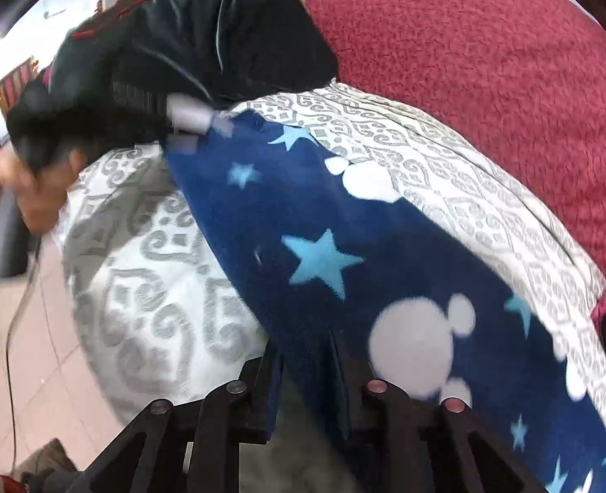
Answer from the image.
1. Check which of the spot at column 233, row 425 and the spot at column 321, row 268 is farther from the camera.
The spot at column 321, row 268.
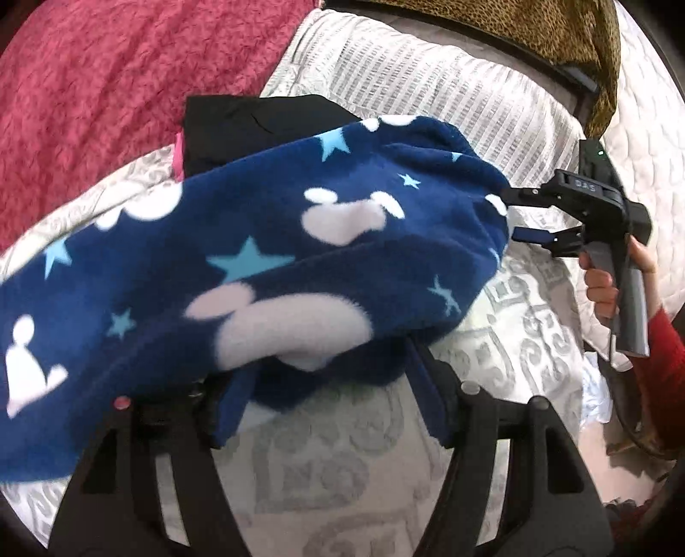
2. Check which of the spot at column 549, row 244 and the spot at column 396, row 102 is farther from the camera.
The spot at column 396, row 102.
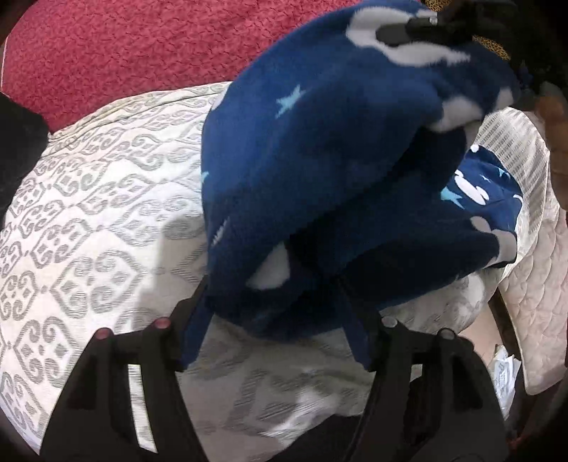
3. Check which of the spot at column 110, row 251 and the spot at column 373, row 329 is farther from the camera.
The spot at column 110, row 251.
